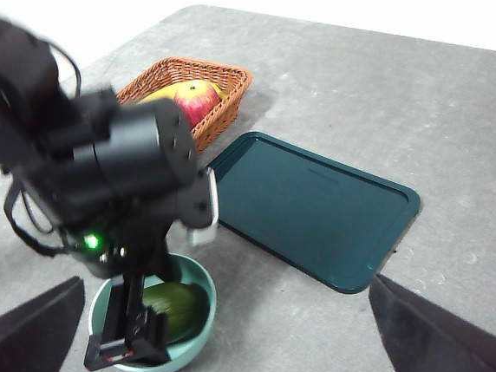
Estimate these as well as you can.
Measured along the approach axis, the fingertips are short of the dull green avocado by 19.2 centimetres.
Moving straight along its axis, the tool tip reaches the level of the dark green tray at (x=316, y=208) after 33.3 centimetres.
The z-distance from the camera to the pale teal bowl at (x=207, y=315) is 38.0 centimetres.
The side-to-side move that centers the gripper on the pale teal bowl is 2.0 centimetres left.
The left/right gap between the gripper fingers and the dull green avocado measures 4.8 centimetres left.
The sideways correction needed to align the end effector with the dark green tray is 10.8 centimetres right.
